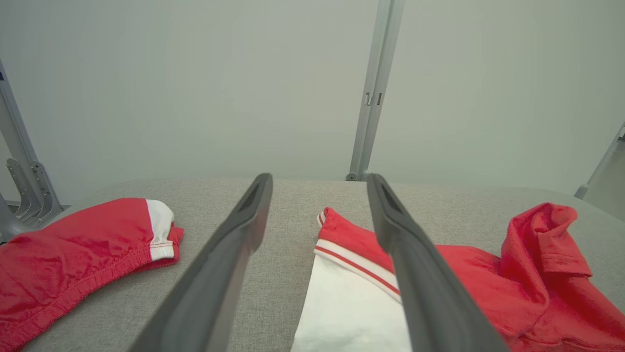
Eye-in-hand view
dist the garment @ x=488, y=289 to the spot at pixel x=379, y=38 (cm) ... 62.1
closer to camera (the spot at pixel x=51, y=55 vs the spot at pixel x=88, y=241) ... spot at pixel x=88, y=241
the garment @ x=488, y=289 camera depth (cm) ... 21.8
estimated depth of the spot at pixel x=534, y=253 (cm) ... 24.1
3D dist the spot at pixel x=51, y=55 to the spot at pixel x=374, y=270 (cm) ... 89.6
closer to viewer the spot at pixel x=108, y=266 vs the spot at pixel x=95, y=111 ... spot at pixel x=108, y=266
